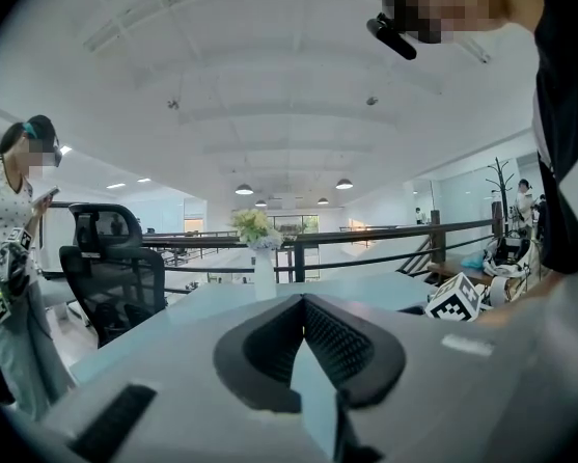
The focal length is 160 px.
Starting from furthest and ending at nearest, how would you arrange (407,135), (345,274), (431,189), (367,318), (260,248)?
(431,189) > (407,135) > (345,274) > (260,248) > (367,318)

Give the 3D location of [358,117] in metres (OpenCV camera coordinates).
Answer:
(1.597, -2.638, 2.918)

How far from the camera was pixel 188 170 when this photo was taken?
12.229ft

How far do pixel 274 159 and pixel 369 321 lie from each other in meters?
5.224

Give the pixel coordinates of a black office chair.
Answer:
[118,267]

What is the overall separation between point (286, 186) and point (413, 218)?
4.495 metres

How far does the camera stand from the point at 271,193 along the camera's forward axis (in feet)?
20.245

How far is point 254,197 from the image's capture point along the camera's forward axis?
20.592 feet

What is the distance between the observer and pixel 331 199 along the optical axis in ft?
20.214

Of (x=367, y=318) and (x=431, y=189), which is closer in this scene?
(x=367, y=318)

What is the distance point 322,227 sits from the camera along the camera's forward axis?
20.305ft

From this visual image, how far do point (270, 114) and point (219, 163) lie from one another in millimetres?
2573

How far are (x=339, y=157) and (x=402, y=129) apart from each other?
2009 mm

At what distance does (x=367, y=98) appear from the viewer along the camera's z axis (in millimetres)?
2286

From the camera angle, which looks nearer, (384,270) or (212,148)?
(384,270)

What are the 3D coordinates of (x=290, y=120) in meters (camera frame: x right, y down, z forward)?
(-0.003, -2.597, 3.195)

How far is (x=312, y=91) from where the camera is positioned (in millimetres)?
2323

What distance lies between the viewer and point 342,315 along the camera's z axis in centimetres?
7.4
